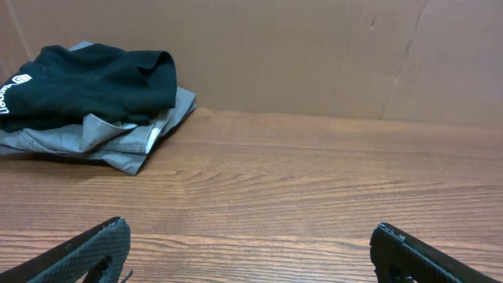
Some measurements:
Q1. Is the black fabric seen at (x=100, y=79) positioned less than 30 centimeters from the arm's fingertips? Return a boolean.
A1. False

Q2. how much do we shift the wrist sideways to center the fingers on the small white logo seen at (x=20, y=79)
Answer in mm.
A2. left by 331

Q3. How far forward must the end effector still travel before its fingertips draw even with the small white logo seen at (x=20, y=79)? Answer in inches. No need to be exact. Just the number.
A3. 11

